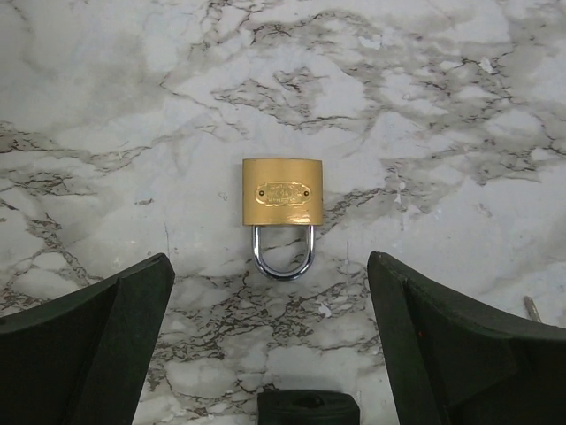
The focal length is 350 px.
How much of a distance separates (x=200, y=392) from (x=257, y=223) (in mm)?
105

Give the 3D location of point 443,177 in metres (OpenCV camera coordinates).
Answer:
(0.106, -0.027, 0.232)

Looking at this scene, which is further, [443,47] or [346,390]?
[443,47]

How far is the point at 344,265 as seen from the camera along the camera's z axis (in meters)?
0.219

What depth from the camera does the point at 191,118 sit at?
21.5 centimetres

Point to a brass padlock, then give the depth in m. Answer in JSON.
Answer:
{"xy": [283, 191], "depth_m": 0.202}

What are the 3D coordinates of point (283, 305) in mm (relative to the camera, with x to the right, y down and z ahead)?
(-2, 54, 212)

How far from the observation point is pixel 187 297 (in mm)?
205

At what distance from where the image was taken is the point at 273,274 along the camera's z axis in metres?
0.204

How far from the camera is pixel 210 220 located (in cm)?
21.1

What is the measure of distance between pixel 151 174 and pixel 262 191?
69mm

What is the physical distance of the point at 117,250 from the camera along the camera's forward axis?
0.665 ft

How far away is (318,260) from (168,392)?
117 millimetres

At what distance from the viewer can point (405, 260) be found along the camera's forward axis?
22.4cm

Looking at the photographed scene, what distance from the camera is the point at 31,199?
19.9 cm

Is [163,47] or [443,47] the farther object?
[443,47]

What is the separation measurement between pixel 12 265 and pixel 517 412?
0.782ft
